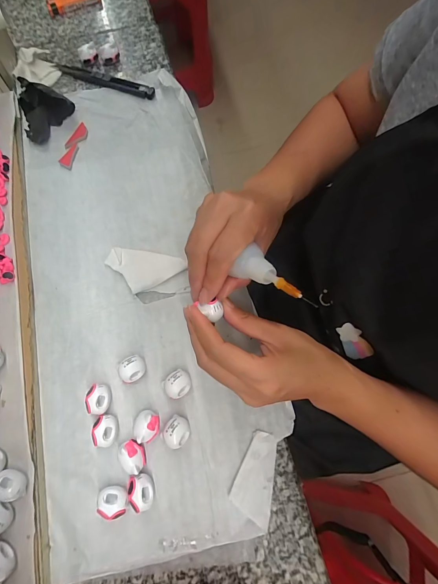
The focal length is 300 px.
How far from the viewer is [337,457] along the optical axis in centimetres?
42.2

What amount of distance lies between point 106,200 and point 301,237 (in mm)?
219

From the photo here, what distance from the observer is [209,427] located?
283 millimetres

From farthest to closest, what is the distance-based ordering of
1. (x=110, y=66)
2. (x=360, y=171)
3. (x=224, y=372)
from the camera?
(x=110, y=66) > (x=360, y=171) > (x=224, y=372)

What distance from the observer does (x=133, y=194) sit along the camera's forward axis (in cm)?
32.8

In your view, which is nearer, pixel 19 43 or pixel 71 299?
pixel 71 299

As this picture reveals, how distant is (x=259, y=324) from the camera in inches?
9.16

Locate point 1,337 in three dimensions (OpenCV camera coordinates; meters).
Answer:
(-0.213, 0.044, 0.264)

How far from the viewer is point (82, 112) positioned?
13.47 inches

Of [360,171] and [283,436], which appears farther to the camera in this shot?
[283,436]

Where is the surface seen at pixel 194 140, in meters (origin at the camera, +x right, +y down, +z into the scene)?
(-0.034, -0.189, 0.357)

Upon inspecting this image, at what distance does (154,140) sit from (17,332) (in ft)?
0.869

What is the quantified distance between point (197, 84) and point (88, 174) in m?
1.227

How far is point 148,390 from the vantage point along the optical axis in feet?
0.927

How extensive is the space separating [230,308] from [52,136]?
315 mm

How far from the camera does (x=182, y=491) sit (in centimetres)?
26.8

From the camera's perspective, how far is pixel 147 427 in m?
0.258

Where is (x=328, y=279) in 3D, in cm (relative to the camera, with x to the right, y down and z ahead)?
(10.0, -1.4, 30.5)

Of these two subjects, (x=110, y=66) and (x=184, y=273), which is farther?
(x=110, y=66)

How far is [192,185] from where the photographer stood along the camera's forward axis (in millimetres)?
339

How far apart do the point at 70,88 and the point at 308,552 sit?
1.831 ft

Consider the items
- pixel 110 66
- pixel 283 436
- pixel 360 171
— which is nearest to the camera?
pixel 360 171

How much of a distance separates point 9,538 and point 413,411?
338mm
